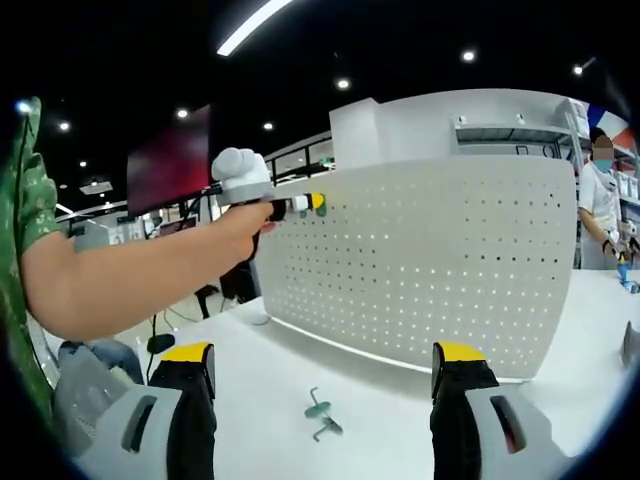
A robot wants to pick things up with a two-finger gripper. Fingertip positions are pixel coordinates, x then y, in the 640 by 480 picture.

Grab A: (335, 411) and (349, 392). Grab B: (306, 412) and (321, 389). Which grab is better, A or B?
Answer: B

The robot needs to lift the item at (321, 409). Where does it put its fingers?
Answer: [[306, 413], [330, 391]]

